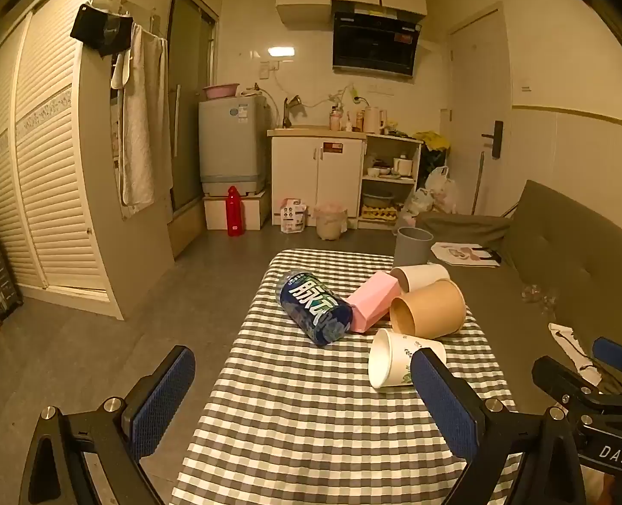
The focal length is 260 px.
What distance separates the spot at pixel (483, 237) from the camera? Roughly is fine.
Around 119 centimeters.
Could you estimate how far the spot at pixel (189, 129) is from the camera? Roughly is fine.
Somewhere near 168 centimeters.
how far is the spot at pixel (251, 72) from the spot at pixel (411, 352) in real life
Roughly is fine.
258 centimeters
